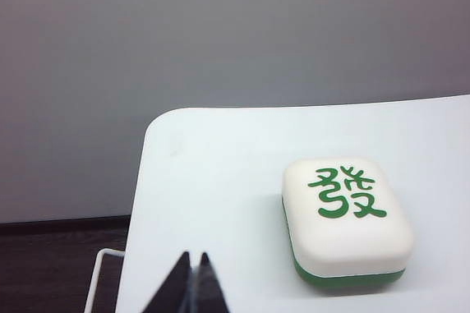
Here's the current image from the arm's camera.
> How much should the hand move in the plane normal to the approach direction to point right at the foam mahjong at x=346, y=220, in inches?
right 3.6 inches / down 4.4 inches
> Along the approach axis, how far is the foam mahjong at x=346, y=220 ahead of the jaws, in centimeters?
13.2 centimeters
